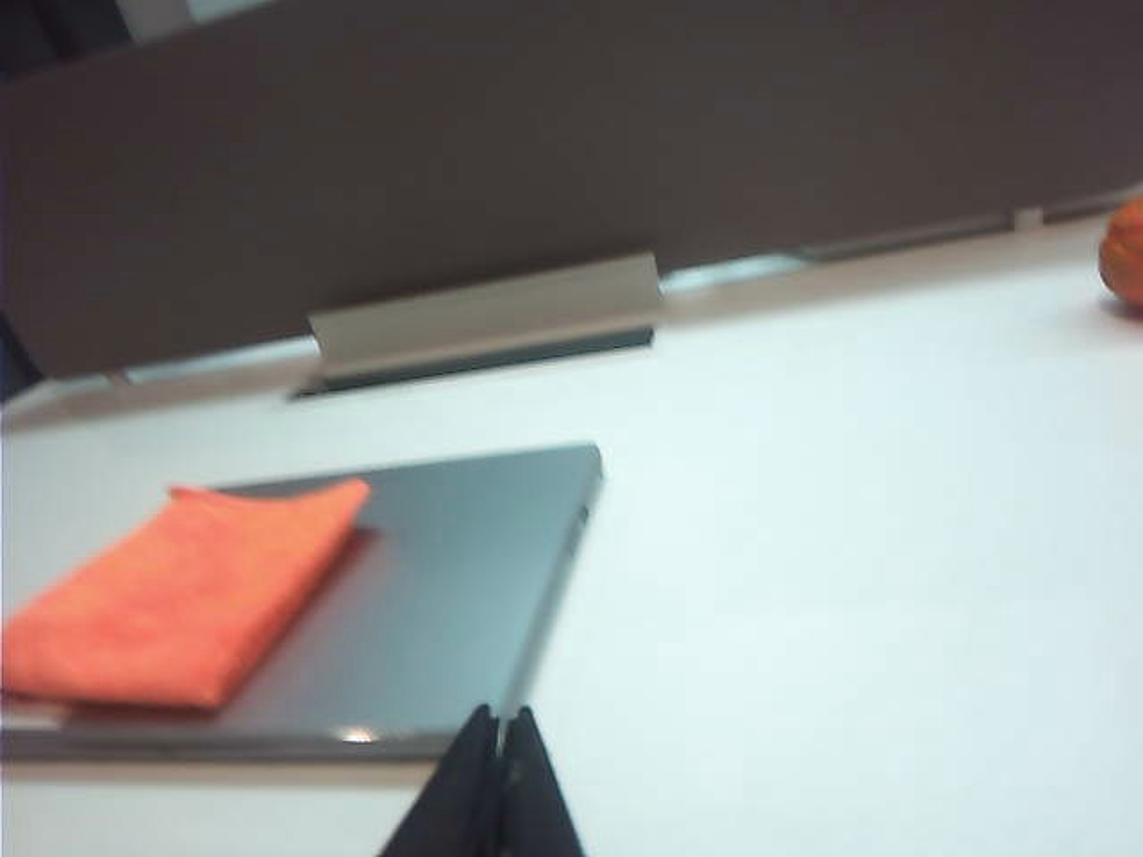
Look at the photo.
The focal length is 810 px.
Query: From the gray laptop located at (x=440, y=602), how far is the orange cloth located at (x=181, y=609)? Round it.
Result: 14 centimetres
